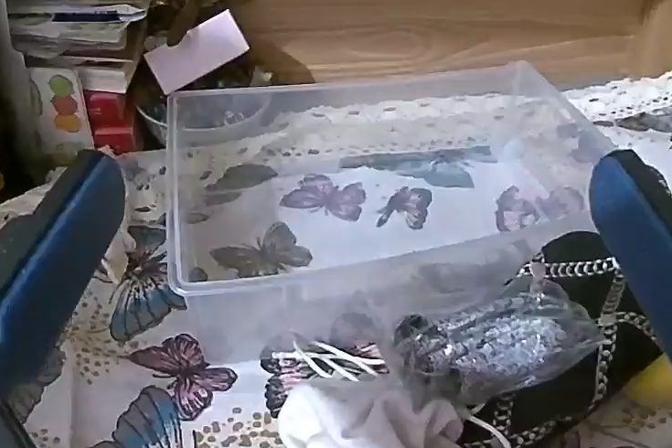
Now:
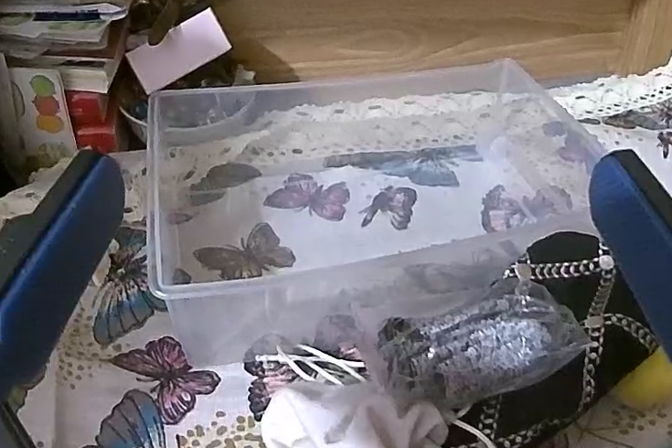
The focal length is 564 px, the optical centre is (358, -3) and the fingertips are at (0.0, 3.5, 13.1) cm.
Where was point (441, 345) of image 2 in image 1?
[457, 342]
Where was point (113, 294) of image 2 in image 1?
[130, 292]
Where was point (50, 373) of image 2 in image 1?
[68, 369]
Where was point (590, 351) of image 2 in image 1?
[603, 348]
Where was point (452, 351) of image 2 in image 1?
[467, 348]
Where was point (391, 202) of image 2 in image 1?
[406, 202]
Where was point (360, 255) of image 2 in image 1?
[376, 254]
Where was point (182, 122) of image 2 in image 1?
[199, 123]
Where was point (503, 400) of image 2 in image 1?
[516, 396]
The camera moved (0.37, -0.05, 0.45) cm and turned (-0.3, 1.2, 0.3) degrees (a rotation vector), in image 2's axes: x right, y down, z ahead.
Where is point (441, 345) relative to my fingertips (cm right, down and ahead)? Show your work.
In image 1: (457, 342)
Lens distortion: too large to triangulate
Estimated depth ≈ 18.4 cm
Right of the camera ≈ 3.2 cm
Down from the camera ≈ 13.3 cm
Offset = (right, down, depth) - fingertips = (3.2, 13.3, 18.4) - (0.0, 3.5, 13.1) = (3.2, 9.8, 5.3) cm
Is that point where the fingertips would close? no
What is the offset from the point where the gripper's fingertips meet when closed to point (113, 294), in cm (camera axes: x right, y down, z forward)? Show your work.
In image 1: (130, 292)
Lens distortion: too large to triangulate
Estimated depth ≈ 25.9 cm
Right of the camera ≈ -13.5 cm
Down from the camera ≈ 16.5 cm
Offset = (right, down, depth) - fingertips = (-13.5, 16.5, 25.9) - (0.0, 3.5, 13.1) = (-13.5, 13.0, 12.8) cm
Is that point where the fingertips would close? no
